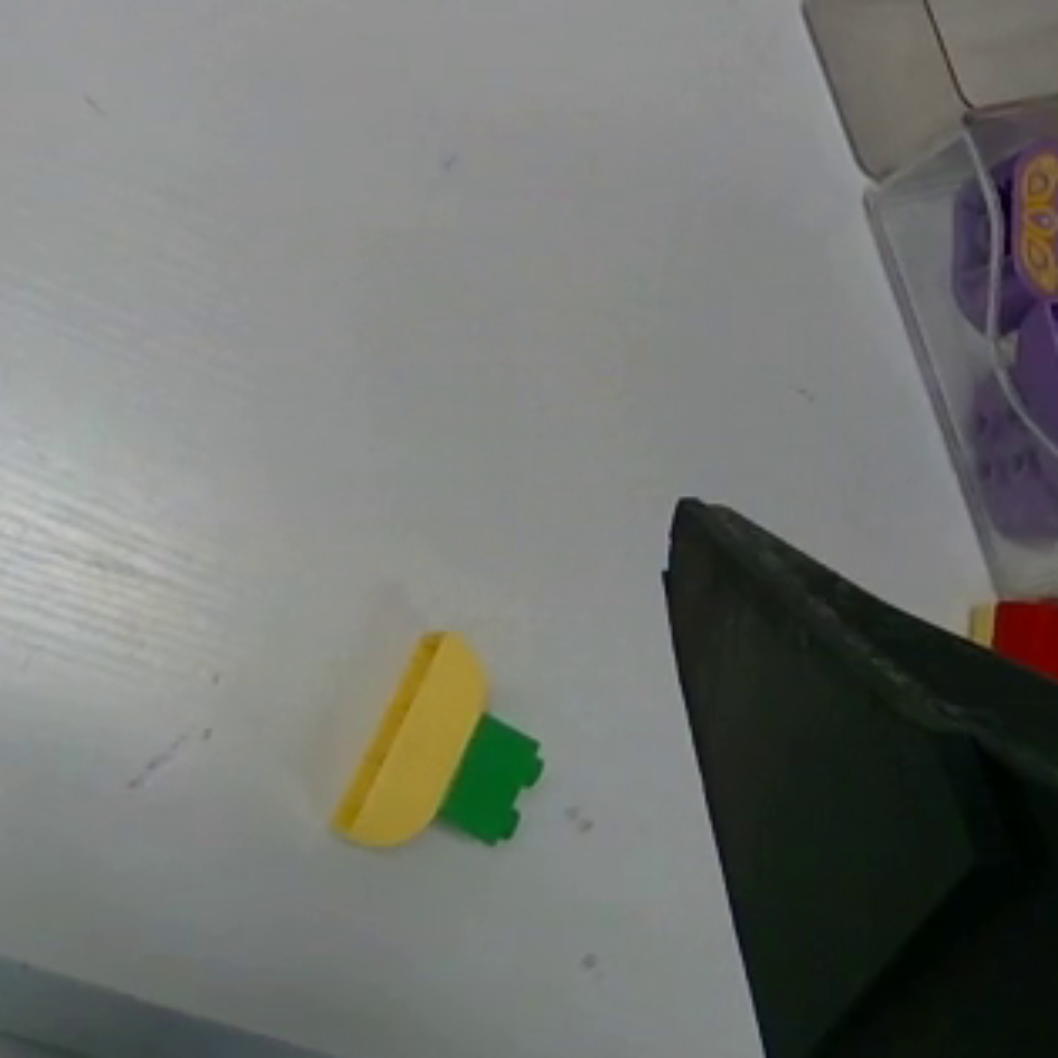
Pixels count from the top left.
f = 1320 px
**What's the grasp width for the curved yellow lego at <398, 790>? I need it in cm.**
2.3 centimeters

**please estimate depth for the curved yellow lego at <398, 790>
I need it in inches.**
14.2 inches

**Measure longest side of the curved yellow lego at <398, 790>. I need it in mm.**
60 millimeters

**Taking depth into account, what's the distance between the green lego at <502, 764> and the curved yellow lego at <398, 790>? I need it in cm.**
3.1 centimeters

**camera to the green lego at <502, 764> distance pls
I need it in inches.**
14.5 inches

